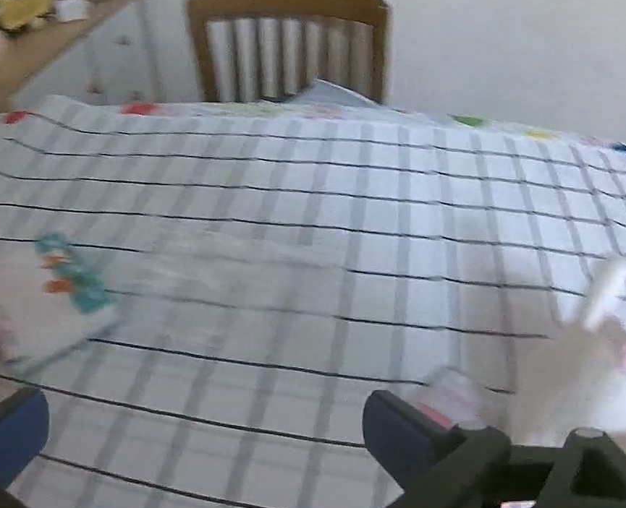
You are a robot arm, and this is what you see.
1. depth of the white plush rabbit seen at (597, 385)
~21.6 centimetres.
2. How far does the spot at (527, 355) lie from the point of view of this shot?
~33.1 centimetres.
3. Tell me the distance between the white plush rabbit seen at (597, 385) and the spot at (303, 100).
~94.1 centimetres.
